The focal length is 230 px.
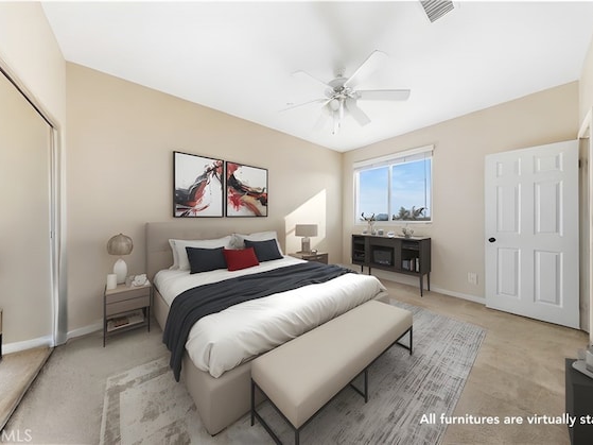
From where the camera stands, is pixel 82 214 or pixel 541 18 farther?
pixel 82 214

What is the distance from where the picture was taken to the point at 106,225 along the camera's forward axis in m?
2.50

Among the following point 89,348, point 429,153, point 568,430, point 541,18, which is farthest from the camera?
point 429,153

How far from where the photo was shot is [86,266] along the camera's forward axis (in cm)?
239

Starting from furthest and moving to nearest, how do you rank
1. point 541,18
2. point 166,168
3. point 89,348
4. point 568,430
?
point 166,168 > point 89,348 > point 541,18 > point 568,430

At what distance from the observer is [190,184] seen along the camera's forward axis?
3055 millimetres

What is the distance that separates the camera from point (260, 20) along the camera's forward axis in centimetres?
178

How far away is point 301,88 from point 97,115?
229 cm

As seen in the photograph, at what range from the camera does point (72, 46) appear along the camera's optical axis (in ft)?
6.82

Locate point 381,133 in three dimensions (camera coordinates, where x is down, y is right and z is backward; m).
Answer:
(-1.62, 1.53, -4.09)

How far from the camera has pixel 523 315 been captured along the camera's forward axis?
2836mm

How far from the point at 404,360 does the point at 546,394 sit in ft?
2.97

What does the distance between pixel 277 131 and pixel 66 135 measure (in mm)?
2773

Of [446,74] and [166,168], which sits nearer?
[446,74]

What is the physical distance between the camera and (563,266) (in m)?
2.58

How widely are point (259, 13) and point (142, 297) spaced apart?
277cm

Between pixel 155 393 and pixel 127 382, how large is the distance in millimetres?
285

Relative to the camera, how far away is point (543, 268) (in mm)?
2709

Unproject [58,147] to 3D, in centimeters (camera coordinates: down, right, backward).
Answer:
(-72, -226, -213)

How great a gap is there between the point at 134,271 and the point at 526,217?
4.84 metres

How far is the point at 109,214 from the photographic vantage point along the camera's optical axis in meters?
2.51

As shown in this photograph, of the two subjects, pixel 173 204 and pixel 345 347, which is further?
pixel 173 204

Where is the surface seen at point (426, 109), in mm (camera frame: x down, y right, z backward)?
(-1604, 1856, -3225)
